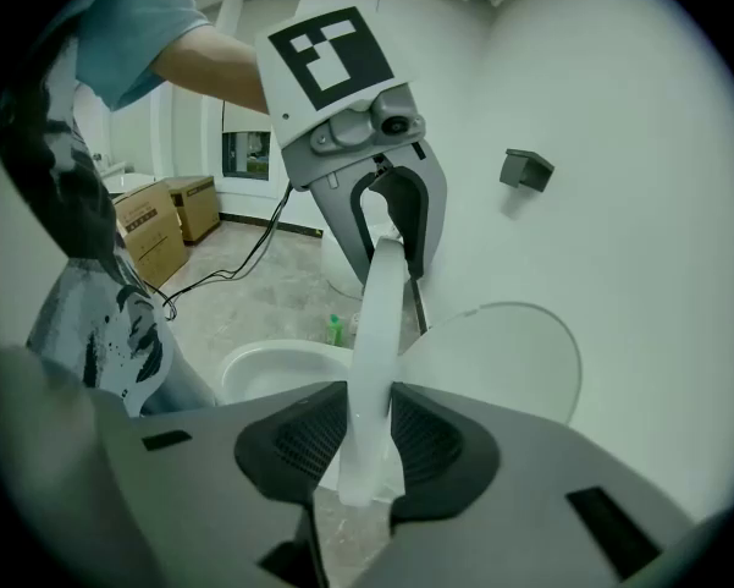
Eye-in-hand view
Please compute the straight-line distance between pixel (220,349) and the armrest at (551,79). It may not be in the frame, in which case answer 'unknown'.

unknown

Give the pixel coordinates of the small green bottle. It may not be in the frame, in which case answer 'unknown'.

(335,331)

